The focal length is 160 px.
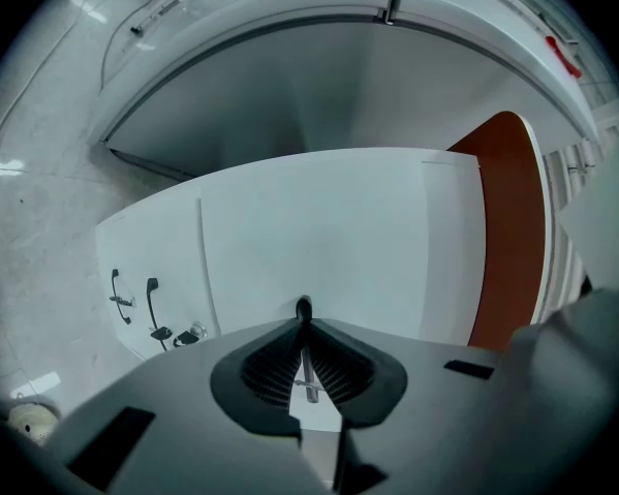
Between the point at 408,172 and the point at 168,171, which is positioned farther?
the point at 168,171

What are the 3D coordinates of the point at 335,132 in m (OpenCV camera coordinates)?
(0.075, -0.331, 0.384)

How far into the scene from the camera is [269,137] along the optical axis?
38.7 centimetres

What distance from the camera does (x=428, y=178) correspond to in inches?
3.97

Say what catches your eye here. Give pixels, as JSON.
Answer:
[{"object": "drawer", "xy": [169, 263]}, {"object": "white cabinet", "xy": [319, 236]}, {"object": "small lock", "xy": [191, 333]}]

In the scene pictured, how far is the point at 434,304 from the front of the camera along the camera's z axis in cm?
11.1

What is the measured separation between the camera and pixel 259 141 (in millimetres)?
396

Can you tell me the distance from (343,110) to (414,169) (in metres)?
0.317

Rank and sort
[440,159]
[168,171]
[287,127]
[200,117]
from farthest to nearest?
[168,171] > [287,127] > [200,117] > [440,159]

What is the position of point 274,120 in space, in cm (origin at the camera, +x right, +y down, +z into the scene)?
(-8.5, -31.0, 31.0)

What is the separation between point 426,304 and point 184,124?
53.9 centimetres

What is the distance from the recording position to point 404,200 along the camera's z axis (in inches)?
4.07

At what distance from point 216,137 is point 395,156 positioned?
0.465 metres

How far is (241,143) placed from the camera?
39.0 centimetres

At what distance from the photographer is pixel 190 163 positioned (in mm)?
447

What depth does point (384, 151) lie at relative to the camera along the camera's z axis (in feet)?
0.325

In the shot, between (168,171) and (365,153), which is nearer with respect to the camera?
(365,153)

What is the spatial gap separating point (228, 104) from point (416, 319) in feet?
1.501
